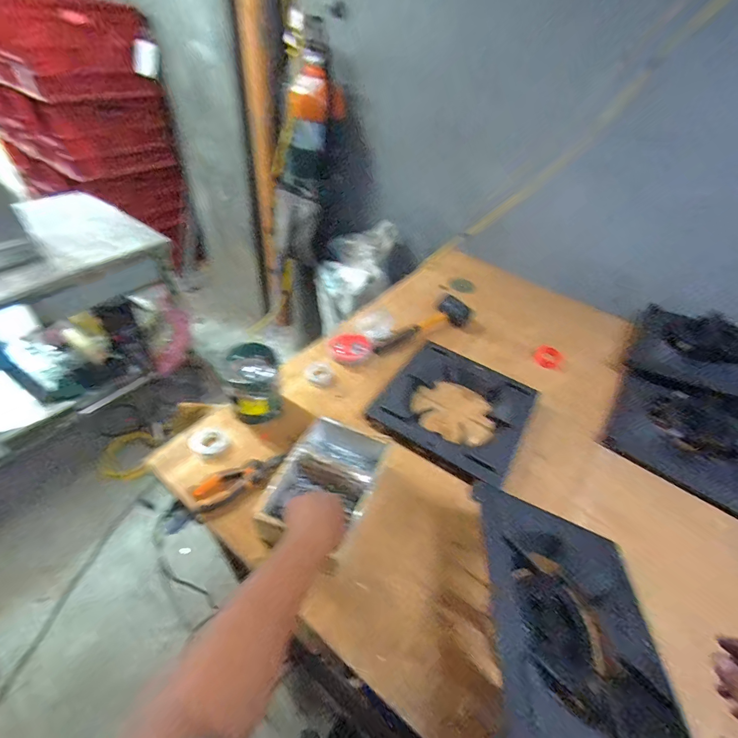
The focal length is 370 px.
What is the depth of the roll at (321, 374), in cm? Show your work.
Edge pixels: (304, 374), (334, 374)
True size parallel to the image plane ~ 7.2 cm
Size in the image = 334 - 304 = 30 px
Distance from the camera = focal length * true size / size in the image = 370 * 7.2 / 30 = 88.8 cm
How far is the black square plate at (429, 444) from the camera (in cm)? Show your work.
Edge pixels: (379, 393), (515, 456)
True size parallel to the image plane ~ 34.1 cm
Size in the image = sqrt((515 - 379)**2 + (456 - 393)**2) = 150 px
Distance from the camera = focal length * true size / size in the image = 370 * 34.1 / 150 = 84.1 cm
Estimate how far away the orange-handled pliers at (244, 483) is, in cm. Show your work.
Edge pixels: (197, 502), (285, 454)
True size parallel to the image plane ~ 17.9 cm
Size in the image = sqrt((285 - 197)**2 + (502 - 454)**2) = 100 px
Distance from the camera = focal length * true size / size in the image = 370 * 17.9 / 100 = 66.2 cm
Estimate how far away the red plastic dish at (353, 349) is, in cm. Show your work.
Edge pixels: (328, 349), (373, 349)
True size parallel to the image plane ~ 11.5 cm
Size in the image = 373 - 328 = 45 px
Distance from the camera = focal length * true size / size in the image = 370 * 11.5 / 45 = 94.6 cm
